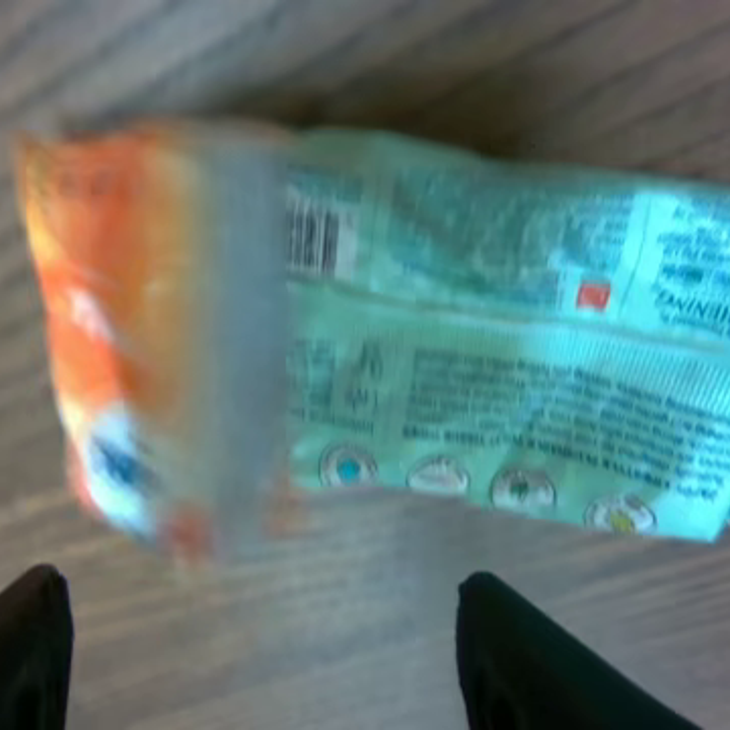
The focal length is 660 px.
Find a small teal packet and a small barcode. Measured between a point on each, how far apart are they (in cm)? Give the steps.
Small teal packet: pixel (566, 321), depth ≈ 11.7 cm
Small barcode: pixel (315, 222), depth ≈ 11.6 cm
Offset in the image plane ≈ 4.8 cm
Depth offset = 11.7 - 11.6 = 0.1 cm
Straight-line distance = sqrt(offset in the image plane^2 + depth offset^2) = sqrt(4.8^2 + 0.1^2) = 4.8 cm
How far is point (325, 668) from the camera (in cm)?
19.4
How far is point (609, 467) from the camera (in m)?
0.125
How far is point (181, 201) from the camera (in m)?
0.108
